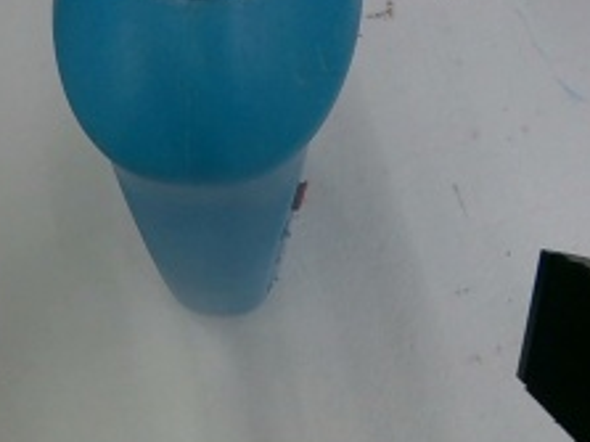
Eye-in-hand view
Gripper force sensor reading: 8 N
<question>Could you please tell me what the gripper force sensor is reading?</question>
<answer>The gripper force sensor is reading 8 N.</answer>
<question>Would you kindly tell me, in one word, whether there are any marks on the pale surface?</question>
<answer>Yes</answer>
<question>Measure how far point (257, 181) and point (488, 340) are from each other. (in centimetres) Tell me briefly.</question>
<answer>Between point (257, 181) and point (488, 340), the distance is 17.8 cm.</answer>
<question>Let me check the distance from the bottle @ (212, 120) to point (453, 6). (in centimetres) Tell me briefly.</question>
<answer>The 3D distance between the bottle @ (212, 120) and point (453, 6) comes to 23.8 cm.</answer>
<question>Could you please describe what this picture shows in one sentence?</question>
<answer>A blue, bottle-like container stands on a whitish, marked surface, with a black angular shape at the right edge of the view.</answer>
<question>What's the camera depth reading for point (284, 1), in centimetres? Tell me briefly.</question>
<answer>Seen from the camera, point (284, 1) lies at a depth of 8.5 cm.</answer>
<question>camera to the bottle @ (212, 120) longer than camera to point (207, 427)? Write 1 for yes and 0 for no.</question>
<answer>0</answer>
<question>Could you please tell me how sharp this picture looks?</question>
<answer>The picture is slightly soft and grainy, with fine details a little blurred.</answer>
